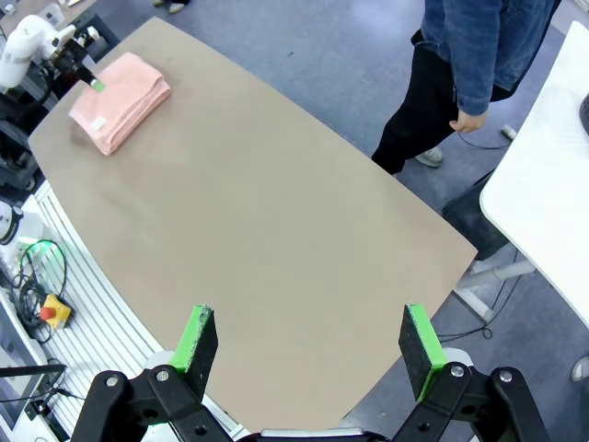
pixel [228, 44] depth ... 194.9 centimeters
range to pixel [406, 75] ... 179.8 centimeters
pixel [180, 302] camera depth ... 65.9 centimeters
